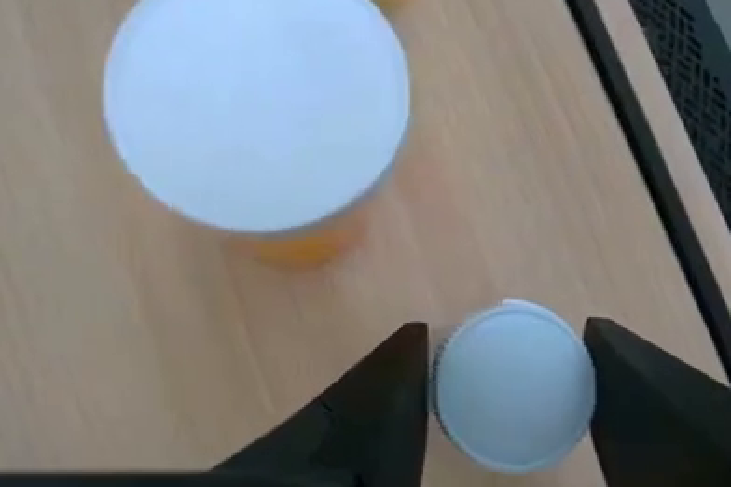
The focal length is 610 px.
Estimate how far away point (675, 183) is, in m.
0.201
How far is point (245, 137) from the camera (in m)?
0.088
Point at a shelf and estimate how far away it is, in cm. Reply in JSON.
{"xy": [12, 278], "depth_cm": 14.0}
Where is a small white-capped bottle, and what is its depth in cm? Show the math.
Position in the image: (513, 385)
Edge pixels: (456, 328), (573, 446)
Apparent size = sqrt((573 - 456)^2 + (446 - 328)^2) = 166 px
Real size ≈ 2.6 cm
Distance = focal length * real size / apparent size = 610 * 2.6 / 166 = 9.6 cm
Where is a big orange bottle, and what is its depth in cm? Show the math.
Position in the image: (256, 92)
Edge pixels: (101, 93), (409, 93)
Apparent size = 409 - 101 = 308 px
Real size ≈ 4.4 cm
Distance = focal length * real size / apparent size = 610 * 4.4 / 308 = 8.7 cm
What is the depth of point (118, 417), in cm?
13.9
